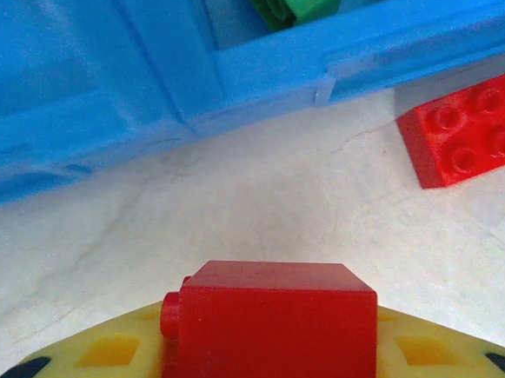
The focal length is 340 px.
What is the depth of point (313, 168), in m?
0.14
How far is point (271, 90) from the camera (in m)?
0.09
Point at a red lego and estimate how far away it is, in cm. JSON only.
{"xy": [485, 126], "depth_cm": 12.3}
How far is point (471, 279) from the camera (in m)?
0.14
